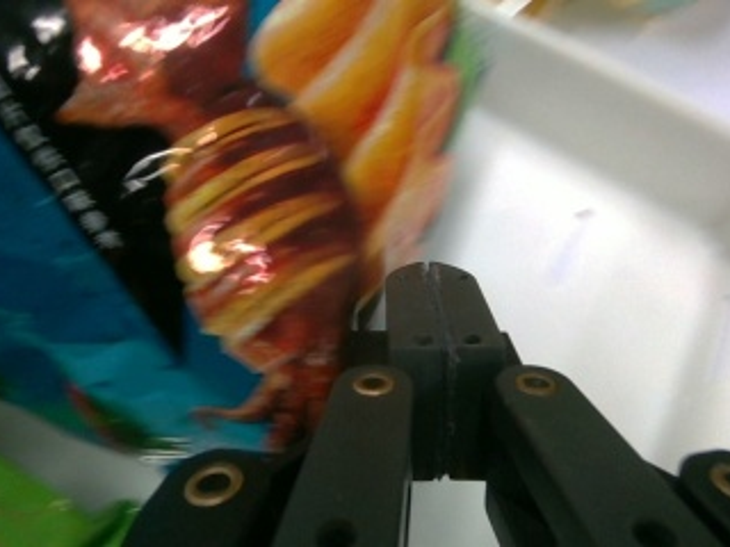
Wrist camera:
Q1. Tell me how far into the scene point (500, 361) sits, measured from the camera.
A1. 7.5 cm

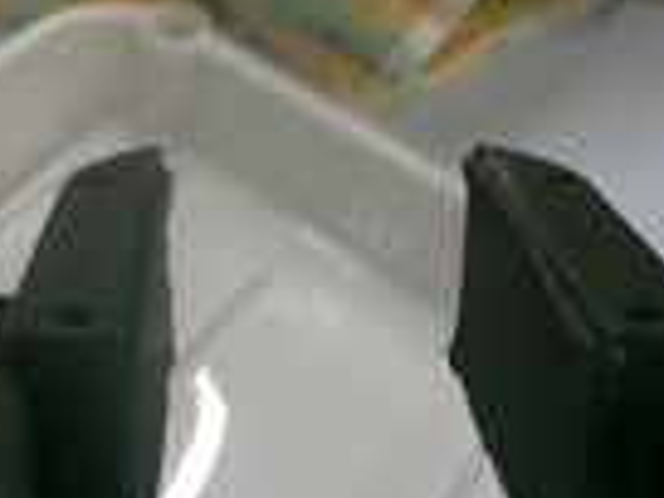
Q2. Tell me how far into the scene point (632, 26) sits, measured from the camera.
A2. 35.2 cm

